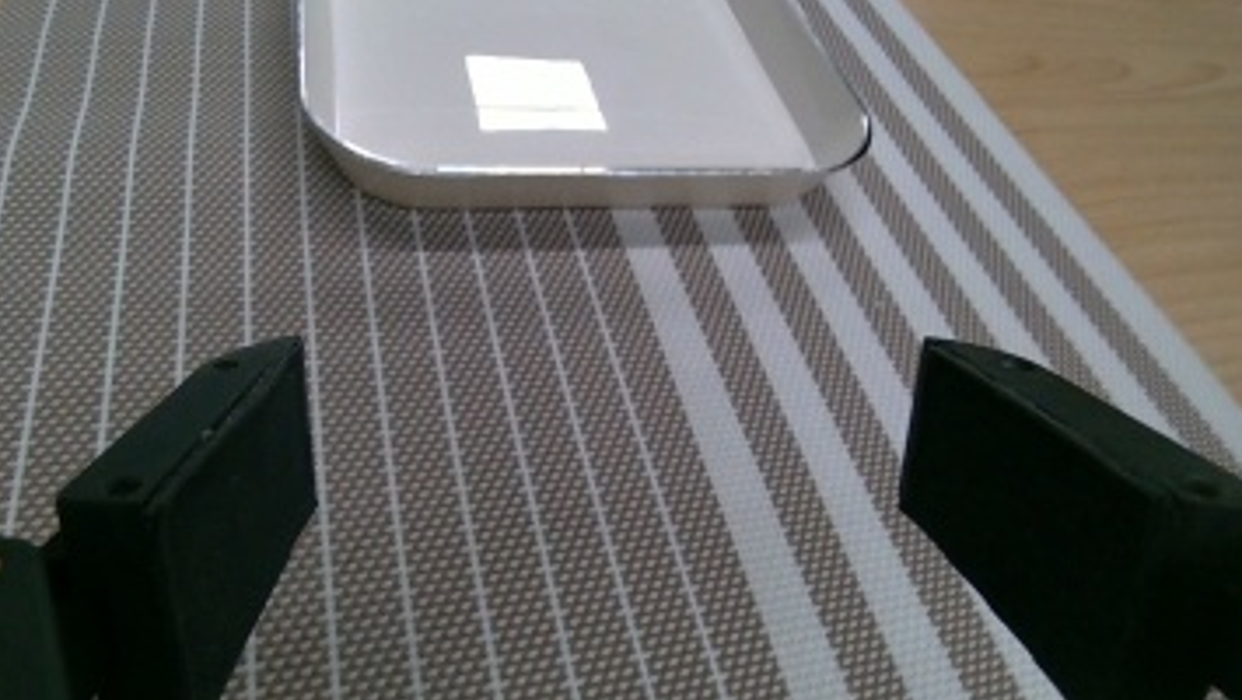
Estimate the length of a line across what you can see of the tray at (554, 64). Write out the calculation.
Real span ≈ 15.1 cm
Edge pixels: (302, 61), (827, 61)
Span in the image = 827 - 302 = 525 px
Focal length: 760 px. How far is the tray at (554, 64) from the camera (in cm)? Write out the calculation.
Depth = focal length · real span / span in the image = 760 · 15.1 / 525 = 21.9 cm
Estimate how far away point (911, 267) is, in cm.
20.4
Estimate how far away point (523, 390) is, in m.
0.16
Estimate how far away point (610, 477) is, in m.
0.15
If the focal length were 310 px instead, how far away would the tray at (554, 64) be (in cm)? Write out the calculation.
Depth = focal length · real span / span in the image = 310 · 15.1 / 525 = 8.9 cm
